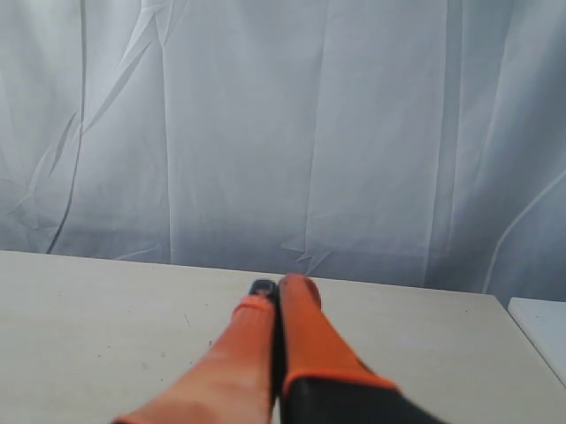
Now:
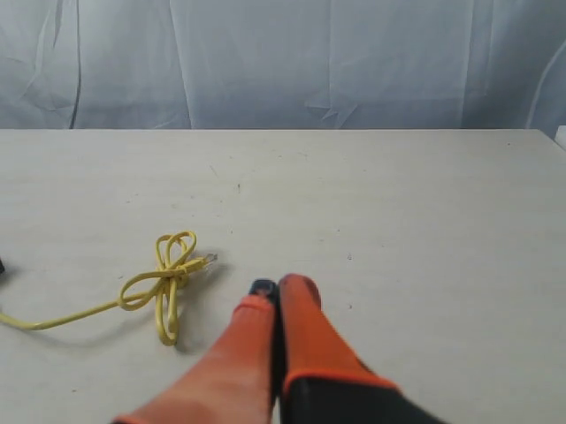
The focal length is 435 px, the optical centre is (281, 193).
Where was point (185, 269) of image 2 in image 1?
out of view
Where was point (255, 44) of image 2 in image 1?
[240, 191]
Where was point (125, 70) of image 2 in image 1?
[114, 200]
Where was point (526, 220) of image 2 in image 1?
[479, 410]
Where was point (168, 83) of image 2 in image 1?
[154, 215]
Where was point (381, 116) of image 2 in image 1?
[352, 263]
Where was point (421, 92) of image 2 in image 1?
[389, 247]
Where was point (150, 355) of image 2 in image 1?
out of view
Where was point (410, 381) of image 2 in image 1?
out of view
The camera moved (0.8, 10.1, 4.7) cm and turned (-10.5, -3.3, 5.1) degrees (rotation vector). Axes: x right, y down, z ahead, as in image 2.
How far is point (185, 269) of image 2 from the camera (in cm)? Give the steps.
Match in image 1: out of view, so can't triangulate
Depth by eye: about 37.9 cm
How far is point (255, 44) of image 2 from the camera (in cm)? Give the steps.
Match in image 1: (240, 191)
Lens distortion: small
Corrected for the turn = (240, 191) rotated by (10.5, 3.3, -5.1) degrees = (261, 113)
Shift in y = 113 - 44 = 69 px
Pixels from centre = 113 - 193 = -80 px
Depth = (focal length * move down - pixels from centre * move ahead) / shift = (435 * 10.1 - (-80) * 4.7) / 69 = (4393.5 - (-376)) / 69 = 4769.5 / 69 = 69.1 cm
